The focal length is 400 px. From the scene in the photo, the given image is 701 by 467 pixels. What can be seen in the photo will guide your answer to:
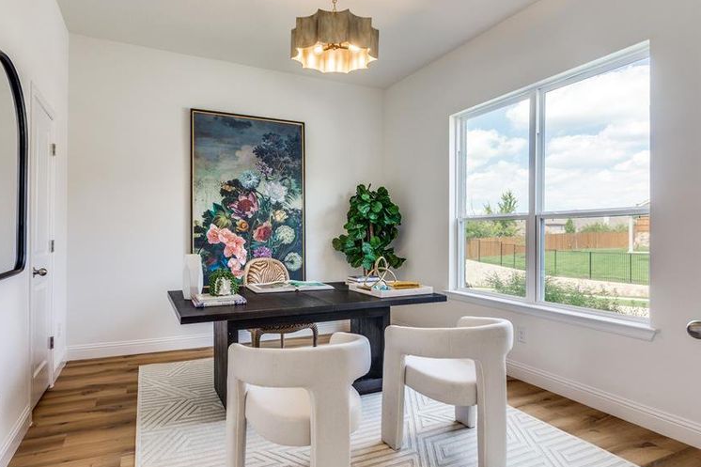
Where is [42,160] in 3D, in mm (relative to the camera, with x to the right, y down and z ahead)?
(-2061, -490, 2588)

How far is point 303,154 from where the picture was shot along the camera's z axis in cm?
438

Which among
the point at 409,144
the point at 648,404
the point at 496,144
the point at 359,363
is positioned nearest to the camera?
the point at 359,363

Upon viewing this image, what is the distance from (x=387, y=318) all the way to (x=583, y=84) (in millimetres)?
2120

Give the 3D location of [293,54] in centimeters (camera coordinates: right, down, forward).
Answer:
(-33, -104, 233)

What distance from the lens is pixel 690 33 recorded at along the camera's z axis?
7.47ft

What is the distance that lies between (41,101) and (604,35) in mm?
3628

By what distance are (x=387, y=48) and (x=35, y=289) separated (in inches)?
135

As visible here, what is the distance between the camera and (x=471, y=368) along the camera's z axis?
2053 mm

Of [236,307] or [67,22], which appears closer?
[236,307]

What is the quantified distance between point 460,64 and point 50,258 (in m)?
3.78

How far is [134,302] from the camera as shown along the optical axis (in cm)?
360

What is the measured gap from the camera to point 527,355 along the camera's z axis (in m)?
3.14

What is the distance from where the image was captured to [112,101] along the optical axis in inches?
139

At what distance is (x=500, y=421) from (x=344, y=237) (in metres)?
2.79

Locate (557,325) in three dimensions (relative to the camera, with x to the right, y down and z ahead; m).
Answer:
(1.45, 0.65, 2.93)

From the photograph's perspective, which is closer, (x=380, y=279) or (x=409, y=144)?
(x=380, y=279)

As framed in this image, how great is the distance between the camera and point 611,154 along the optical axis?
2725 mm

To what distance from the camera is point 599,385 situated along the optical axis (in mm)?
2664

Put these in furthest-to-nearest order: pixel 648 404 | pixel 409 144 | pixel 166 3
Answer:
pixel 409 144, pixel 166 3, pixel 648 404

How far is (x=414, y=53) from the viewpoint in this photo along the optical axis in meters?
3.94

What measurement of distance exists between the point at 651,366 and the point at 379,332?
1580 millimetres

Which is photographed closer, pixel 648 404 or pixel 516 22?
pixel 648 404
